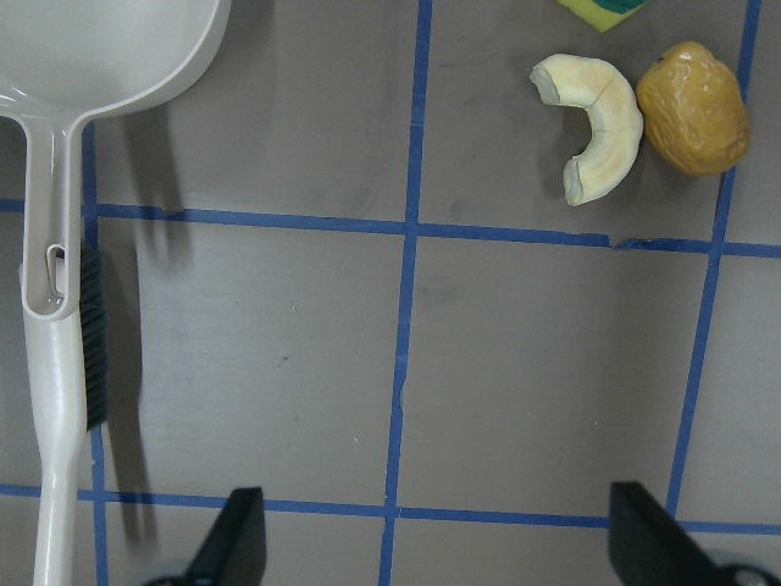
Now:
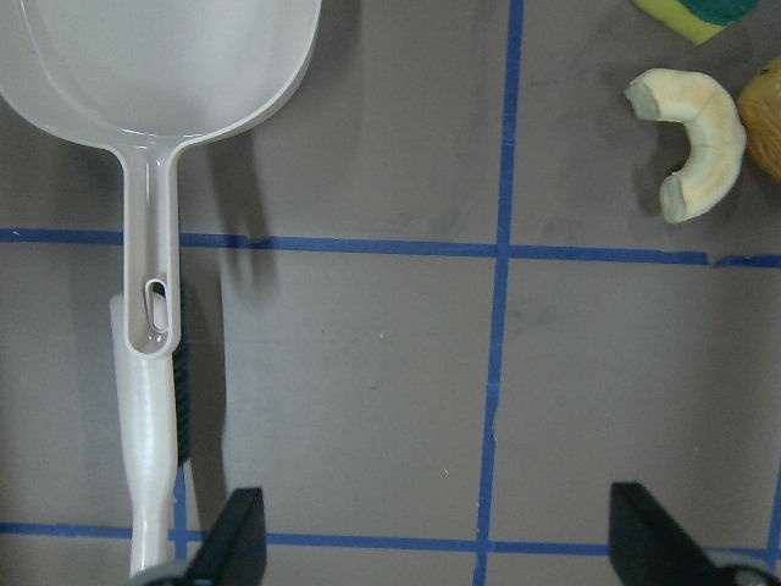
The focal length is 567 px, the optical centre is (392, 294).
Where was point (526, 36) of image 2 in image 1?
[435, 18]
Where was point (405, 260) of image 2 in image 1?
[317, 235]
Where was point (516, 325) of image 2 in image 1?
[424, 301]
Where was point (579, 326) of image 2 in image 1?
[484, 303]
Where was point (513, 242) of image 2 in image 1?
[421, 220]
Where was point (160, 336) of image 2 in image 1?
[59, 299]
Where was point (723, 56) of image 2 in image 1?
[630, 45]
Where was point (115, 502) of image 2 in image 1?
[35, 463]
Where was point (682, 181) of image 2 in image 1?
[580, 164]
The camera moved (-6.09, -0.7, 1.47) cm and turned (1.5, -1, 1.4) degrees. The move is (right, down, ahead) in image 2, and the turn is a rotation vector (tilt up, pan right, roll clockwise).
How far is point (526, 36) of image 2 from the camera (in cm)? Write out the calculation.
Match in image 1: (435, 18)
Lens distortion: small
With the camera's turn undone = (435, 18) rotated by (-1.5, 1, -1.4) degrees = (438, 35)
Parallax in x = 438 − 526 = -88 px
Pixels from centre = 438 − 392 = 46 px
Depth = (focal length × move right − pixels from centre × move ahead) ÷ parallax = (567 × (-6.09) − 46 × 1.47) ÷ (-88) = (-3453.03 − 67.62) ÷ (-88) = -3520.65 ÷ (-88) = 40.0 cm
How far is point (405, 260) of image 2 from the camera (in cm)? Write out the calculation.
Match in image 1: (317, 235)
Lens distortion: small
With the camera's turn undone = (317, 235) rotated by (-1.5, 1, -1.4) degrees = (326, 252)
Parallax in x = 326 − 405 = -79 px
Pixels from centre = 326 − 392 = -66 px
Depth = (focal length × move right − pixels from centre × move ahead) ÷ parallax = (567 × (-6.09) − (-66) × 1.47) ÷ (-79) = (-3453.03 − (-97.02)) ÷ (-79) = -3356.01 ÷ (-79) = 42.5 cm
